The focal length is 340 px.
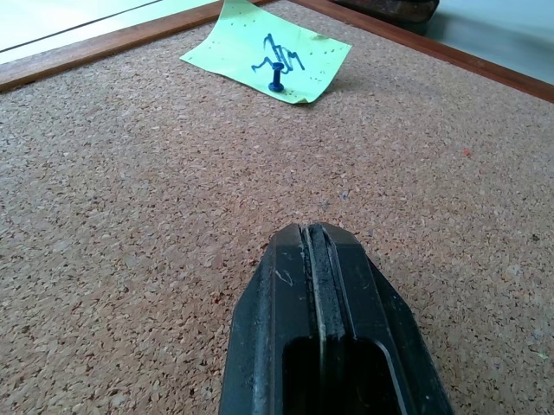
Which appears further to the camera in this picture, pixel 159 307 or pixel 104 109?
pixel 104 109

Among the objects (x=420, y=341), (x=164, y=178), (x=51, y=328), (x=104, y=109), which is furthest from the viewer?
(x=104, y=109)

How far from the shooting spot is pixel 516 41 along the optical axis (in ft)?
0.855

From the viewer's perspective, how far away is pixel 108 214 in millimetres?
111

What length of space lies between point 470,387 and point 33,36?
24.4cm

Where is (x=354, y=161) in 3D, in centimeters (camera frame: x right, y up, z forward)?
(3.2, 2.0, 14.0)

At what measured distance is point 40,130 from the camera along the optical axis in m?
0.133

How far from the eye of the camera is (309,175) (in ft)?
0.434

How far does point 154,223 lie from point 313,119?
86 mm

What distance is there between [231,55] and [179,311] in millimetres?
148

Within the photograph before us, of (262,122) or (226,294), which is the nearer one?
(226,294)

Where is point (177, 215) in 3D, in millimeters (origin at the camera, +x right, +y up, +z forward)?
(-33, -2, 113)

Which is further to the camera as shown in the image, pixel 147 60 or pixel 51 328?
pixel 147 60

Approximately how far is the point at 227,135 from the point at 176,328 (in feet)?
0.271

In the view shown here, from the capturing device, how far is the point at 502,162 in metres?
0.150

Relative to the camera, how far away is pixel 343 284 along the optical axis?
0.069 m

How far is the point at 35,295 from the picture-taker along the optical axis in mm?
91

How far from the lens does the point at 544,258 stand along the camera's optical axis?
4.62 inches

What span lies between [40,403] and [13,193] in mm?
71

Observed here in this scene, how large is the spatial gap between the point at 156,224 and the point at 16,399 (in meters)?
0.055

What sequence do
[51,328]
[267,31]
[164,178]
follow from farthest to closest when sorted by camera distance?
[267,31] → [164,178] → [51,328]

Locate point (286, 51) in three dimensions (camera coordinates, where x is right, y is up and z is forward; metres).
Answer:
(0.005, 0.090, 0.191)

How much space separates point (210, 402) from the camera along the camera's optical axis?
0.258 feet
